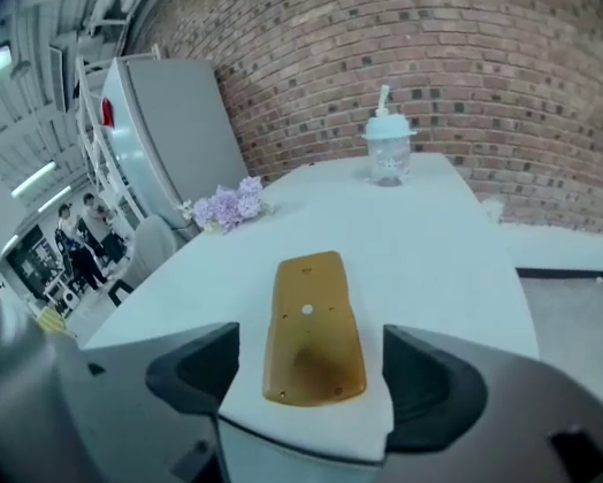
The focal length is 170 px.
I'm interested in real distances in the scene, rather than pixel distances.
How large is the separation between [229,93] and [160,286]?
114.7 centimetres

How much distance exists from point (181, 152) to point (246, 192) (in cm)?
65.0

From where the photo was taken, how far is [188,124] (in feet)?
2.228

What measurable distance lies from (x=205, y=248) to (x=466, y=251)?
1.523ft

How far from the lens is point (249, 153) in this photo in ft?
3.501

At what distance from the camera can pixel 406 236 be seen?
22.2 centimetres

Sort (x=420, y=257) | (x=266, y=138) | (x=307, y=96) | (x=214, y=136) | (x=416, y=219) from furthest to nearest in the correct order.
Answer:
1. (x=266, y=138)
2. (x=214, y=136)
3. (x=307, y=96)
4. (x=416, y=219)
5. (x=420, y=257)

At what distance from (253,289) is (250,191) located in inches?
8.34

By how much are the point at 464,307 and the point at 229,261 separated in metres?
0.331

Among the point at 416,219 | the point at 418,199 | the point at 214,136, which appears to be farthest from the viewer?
the point at 214,136

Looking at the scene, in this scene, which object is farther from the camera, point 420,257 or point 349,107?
point 349,107

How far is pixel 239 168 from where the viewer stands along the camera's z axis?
3.344 ft

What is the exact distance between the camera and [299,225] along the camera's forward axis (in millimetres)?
324

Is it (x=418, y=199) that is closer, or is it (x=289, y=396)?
(x=289, y=396)

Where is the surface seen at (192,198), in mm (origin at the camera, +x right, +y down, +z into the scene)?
(-537, -210, 770)

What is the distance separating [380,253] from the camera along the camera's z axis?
21.3 centimetres

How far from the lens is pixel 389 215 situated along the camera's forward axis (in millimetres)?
274

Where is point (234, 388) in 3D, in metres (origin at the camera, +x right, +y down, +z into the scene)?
(-0.063, 0.135, 0.128)

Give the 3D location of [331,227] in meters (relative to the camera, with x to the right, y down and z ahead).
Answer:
(0.052, -0.025, 0.293)

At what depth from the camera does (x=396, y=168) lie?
1.087 ft

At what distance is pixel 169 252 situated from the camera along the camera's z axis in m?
0.802

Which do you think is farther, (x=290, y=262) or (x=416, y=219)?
(x=416, y=219)

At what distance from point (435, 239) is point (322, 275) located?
165 millimetres
